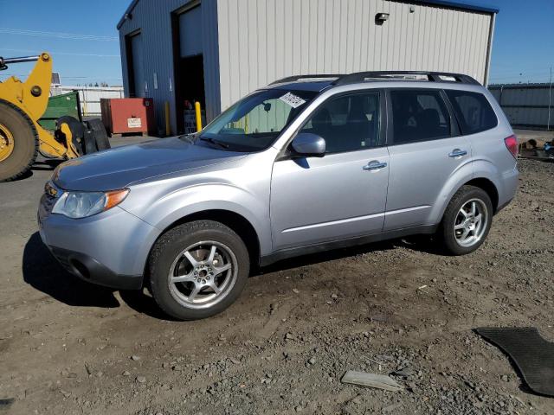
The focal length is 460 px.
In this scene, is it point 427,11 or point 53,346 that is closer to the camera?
point 53,346

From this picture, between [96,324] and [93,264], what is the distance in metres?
0.59

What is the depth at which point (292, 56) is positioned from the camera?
1220 centimetres

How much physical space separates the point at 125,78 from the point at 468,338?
20.3m

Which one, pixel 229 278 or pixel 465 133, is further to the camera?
pixel 465 133

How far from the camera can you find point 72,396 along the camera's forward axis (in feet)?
8.68

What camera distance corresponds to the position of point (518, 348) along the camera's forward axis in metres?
3.13

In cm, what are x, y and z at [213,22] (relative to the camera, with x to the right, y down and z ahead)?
(-157, -456, 1132)

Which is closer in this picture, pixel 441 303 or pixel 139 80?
pixel 441 303

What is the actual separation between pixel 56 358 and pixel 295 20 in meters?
10.9

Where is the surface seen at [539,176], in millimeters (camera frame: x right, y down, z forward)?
(5527, -647, 9648)

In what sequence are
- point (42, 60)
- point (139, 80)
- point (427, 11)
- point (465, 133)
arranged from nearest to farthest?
1. point (465, 133)
2. point (42, 60)
3. point (427, 11)
4. point (139, 80)

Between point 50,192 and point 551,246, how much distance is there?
5.22 meters

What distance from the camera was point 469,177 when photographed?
463 cm

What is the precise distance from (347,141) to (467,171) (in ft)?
4.72

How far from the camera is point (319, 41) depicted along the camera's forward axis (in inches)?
495

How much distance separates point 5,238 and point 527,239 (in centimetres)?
619

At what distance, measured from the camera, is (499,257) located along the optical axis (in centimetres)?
493

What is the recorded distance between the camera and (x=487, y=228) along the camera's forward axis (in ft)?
16.5

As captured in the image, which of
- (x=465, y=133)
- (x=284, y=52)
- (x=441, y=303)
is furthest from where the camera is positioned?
(x=284, y=52)

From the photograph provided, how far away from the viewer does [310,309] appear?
3703 millimetres

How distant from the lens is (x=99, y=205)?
123 inches

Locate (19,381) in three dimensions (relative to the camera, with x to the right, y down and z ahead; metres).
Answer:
(-1.55, 1.05, 2.77)
